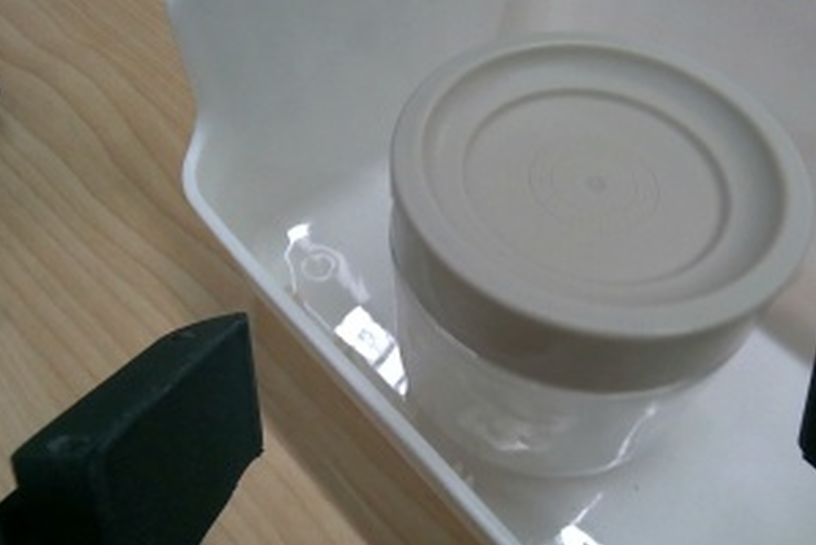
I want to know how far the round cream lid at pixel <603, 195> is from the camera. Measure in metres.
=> I'd estimate 0.115 m.
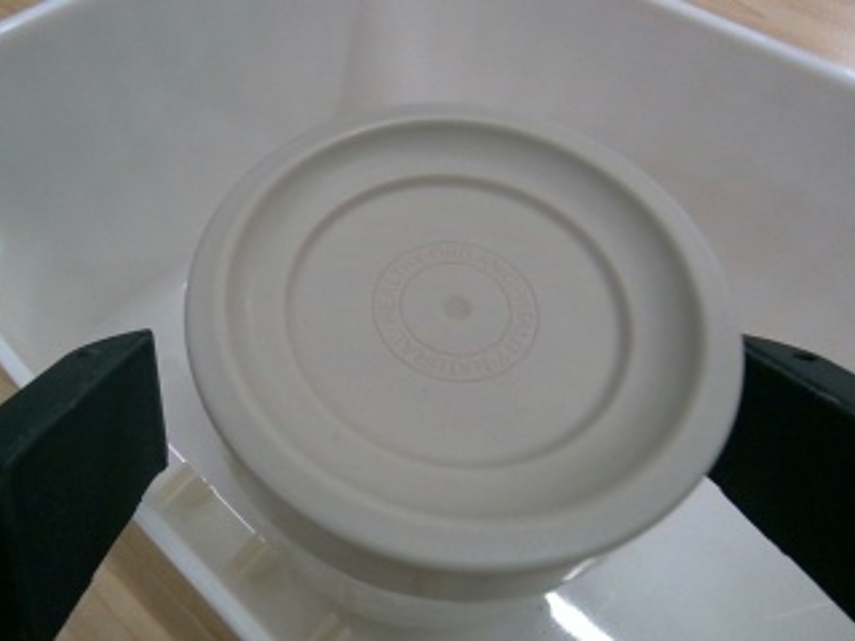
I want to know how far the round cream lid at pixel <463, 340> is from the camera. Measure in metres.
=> I'd estimate 0.086 m.
